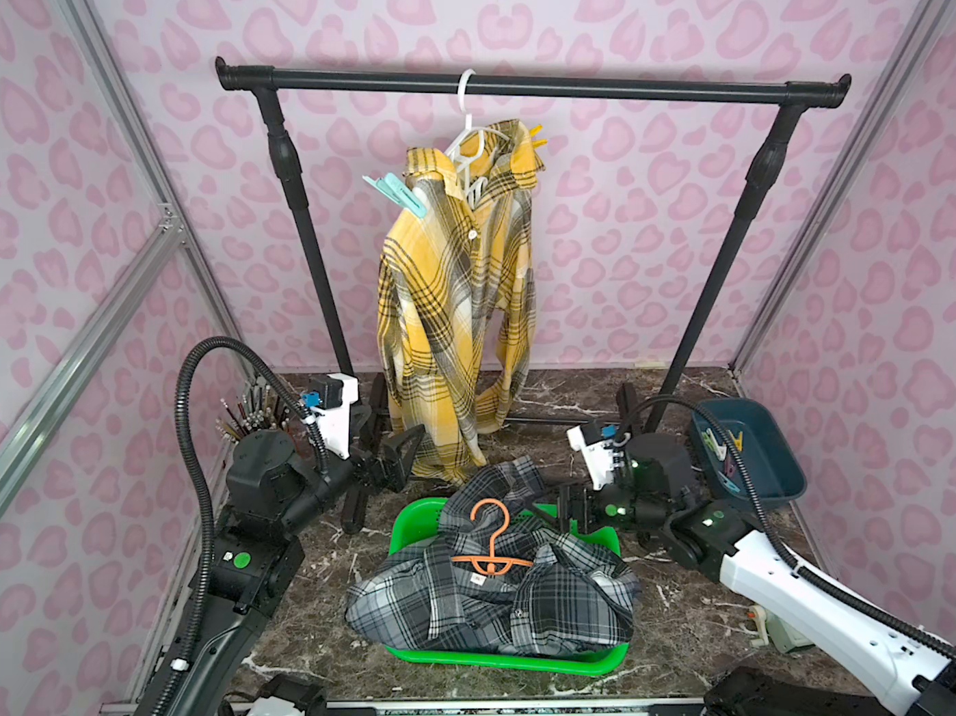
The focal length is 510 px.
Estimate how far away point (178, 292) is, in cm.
102.0
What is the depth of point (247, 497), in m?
0.479
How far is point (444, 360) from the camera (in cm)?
69.7
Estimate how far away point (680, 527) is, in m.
0.583
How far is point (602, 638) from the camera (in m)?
0.715
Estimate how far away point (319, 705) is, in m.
0.675
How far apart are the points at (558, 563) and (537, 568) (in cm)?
3.6
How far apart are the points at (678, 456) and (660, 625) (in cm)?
42.4
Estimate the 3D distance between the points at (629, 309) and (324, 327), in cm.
68.7
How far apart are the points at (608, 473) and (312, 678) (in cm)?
56.5
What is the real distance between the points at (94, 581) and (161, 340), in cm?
42.7
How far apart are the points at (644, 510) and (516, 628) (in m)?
0.252
